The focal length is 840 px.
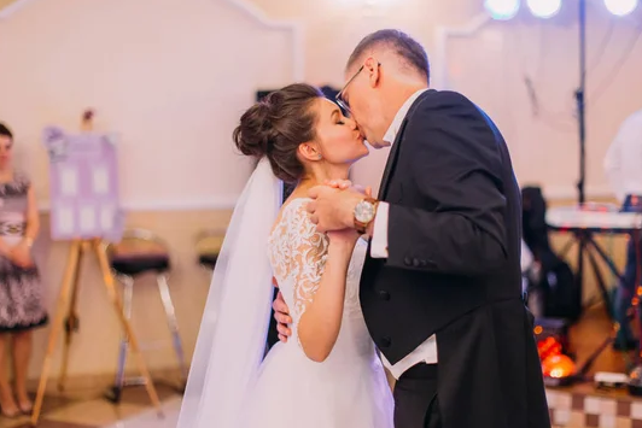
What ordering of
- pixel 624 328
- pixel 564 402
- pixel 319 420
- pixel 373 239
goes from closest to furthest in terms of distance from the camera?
1. pixel 373 239
2. pixel 319 420
3. pixel 564 402
4. pixel 624 328

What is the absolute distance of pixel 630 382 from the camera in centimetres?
431

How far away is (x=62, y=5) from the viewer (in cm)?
514

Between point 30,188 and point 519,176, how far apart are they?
11.6ft

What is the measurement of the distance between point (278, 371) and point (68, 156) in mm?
2970

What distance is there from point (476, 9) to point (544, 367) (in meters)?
2.75

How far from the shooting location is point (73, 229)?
466cm

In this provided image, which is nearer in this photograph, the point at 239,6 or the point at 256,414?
the point at 256,414

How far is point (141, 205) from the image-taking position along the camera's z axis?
5.30 meters

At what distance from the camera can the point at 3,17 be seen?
5050 millimetres

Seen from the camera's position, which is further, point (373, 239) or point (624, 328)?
point (624, 328)

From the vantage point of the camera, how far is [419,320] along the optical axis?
1715 millimetres

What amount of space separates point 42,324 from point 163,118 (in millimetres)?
1464

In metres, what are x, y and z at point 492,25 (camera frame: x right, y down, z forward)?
(1.25, -1.37, 6.07)

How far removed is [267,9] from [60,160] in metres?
1.71

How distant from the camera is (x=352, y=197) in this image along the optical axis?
1660 mm

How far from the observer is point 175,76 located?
17.5ft

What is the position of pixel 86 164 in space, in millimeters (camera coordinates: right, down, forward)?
(-1325, -279, 4732)

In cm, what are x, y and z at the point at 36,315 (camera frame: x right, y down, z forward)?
(-162, 58, 478)

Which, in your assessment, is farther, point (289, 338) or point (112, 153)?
point (112, 153)

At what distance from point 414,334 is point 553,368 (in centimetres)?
301

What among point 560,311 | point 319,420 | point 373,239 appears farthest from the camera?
point 560,311

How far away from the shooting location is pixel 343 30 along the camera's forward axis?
559 cm
